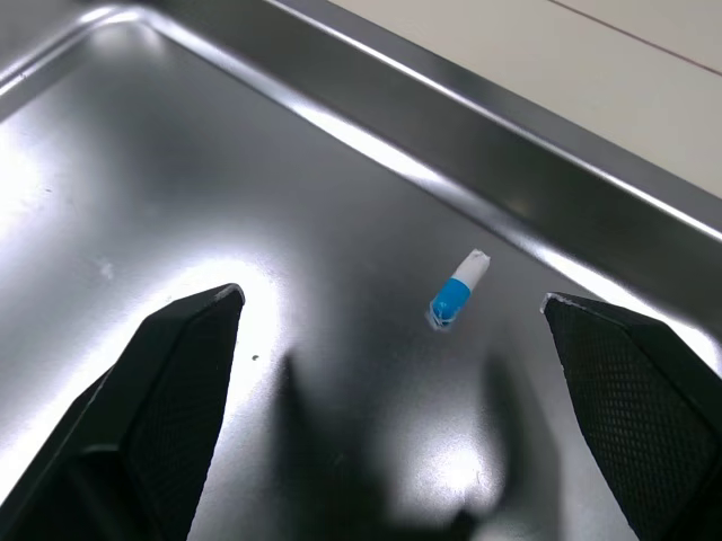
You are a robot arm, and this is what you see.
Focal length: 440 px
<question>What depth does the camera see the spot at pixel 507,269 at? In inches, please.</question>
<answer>The range from the camera to the spot at pixel 507,269 is 5 in.</answer>
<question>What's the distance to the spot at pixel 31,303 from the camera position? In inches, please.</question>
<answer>By my estimate, the spot at pixel 31,303 is 5 in from the camera.</answer>
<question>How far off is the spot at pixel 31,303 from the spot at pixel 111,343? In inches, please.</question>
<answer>The 3D distance between the spot at pixel 111,343 and the spot at pixel 31,303 comes to 1 in.</answer>
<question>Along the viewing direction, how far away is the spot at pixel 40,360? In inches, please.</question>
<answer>Measured from the camera, the spot at pixel 40,360 is 5 in away.</answer>
